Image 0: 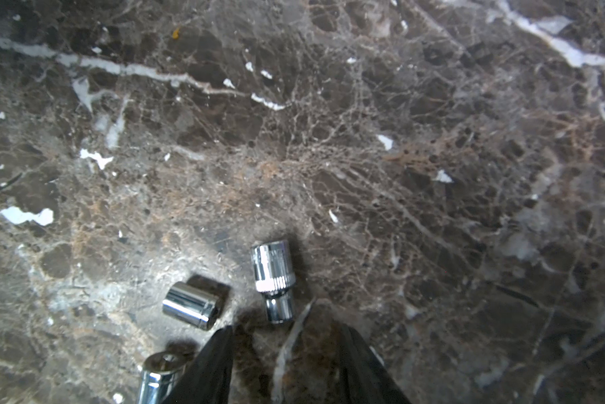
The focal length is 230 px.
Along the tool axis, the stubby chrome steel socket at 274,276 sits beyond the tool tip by 7 millimeters.
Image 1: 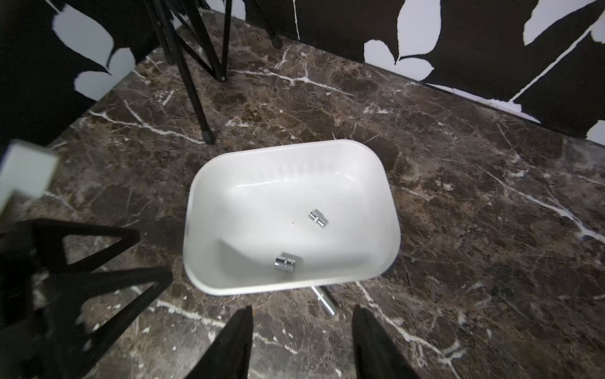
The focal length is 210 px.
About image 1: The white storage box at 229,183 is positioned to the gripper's left.
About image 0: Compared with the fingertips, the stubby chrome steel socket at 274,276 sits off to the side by 4 millimeters to the left.
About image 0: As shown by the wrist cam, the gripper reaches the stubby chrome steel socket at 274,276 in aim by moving up.
